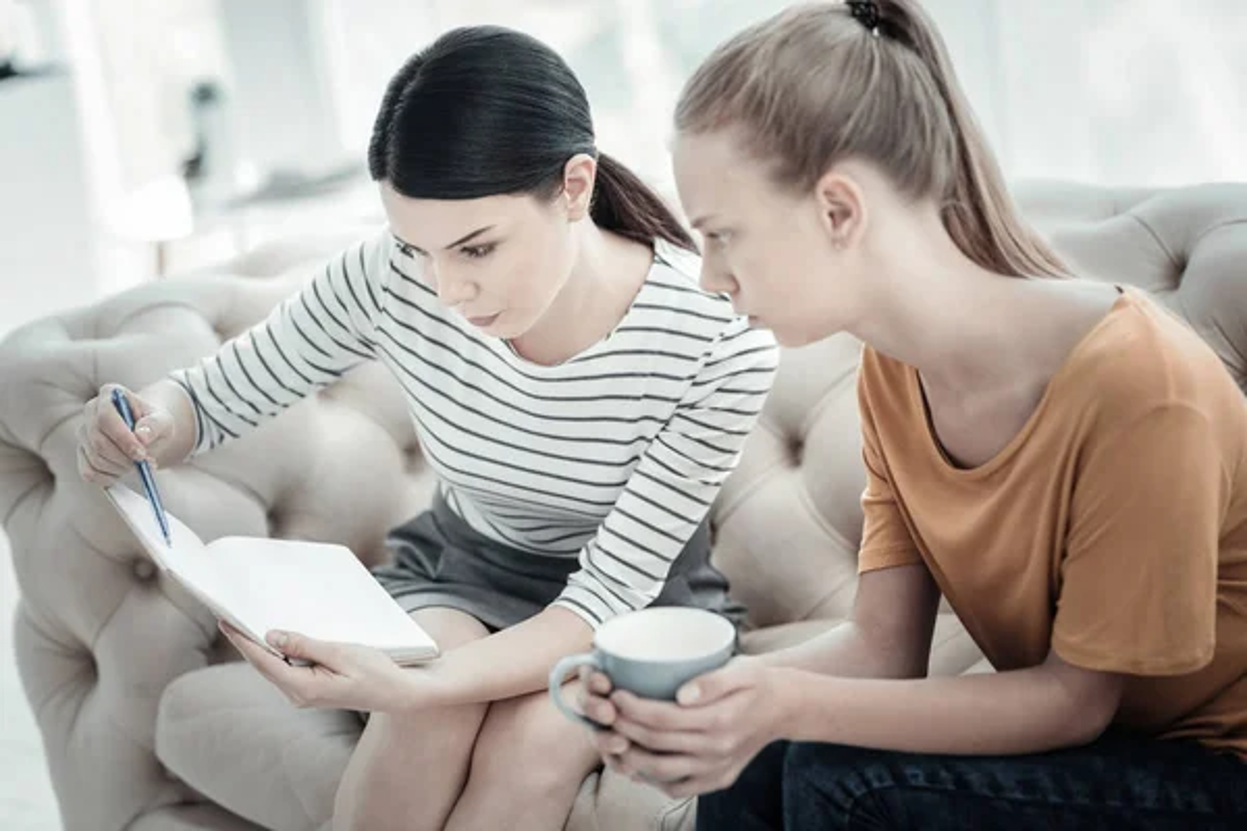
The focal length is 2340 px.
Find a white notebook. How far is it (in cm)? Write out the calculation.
Location: (281, 584)
Endpoints: (107, 493), (435, 647)
Apparent size = sqrt((435 - 107)^2 + (647 - 493)^2) = 362 px
Actual size ≈ 25.9 cm
Depth = focal length * actual size / apparent size = 2340 * 25.9 / 362 = 167.4 cm
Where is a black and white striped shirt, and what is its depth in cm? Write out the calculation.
Location: (526, 418)
Endpoints: (177, 372), (734, 460)
Apparent size = sqrt((734 - 177)^2 + (460 - 372)^2) = 564 px
Actual size ≈ 42.9 cm
Depth = focal length * actual size / apparent size = 2340 * 42.9 / 564 = 178.0 cm
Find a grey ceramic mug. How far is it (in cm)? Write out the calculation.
Location: (651, 653)
Endpoints: (549, 684), (734, 628)
Apparent size = sqrt((734 - 549)^2 + (684 - 628)^2) = 193 px
Actual size ≈ 11.4 cm
Depth = focal length * actual size / apparent size = 2340 * 11.4 / 193 = 138.2 cm
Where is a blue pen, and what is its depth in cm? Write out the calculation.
Location: (144, 466)
Endpoints: (117, 389), (171, 547)
Apparent size = sqrt((171 - 117)^2 + (547 - 389)^2) = 167 px
Actual size ≈ 12.7 cm
Depth = focal length * actual size / apparent size = 2340 * 12.7 / 167 = 178.0 cm
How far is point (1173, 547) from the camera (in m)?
1.41
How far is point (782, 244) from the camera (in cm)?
147.1
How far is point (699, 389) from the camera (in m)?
1.75
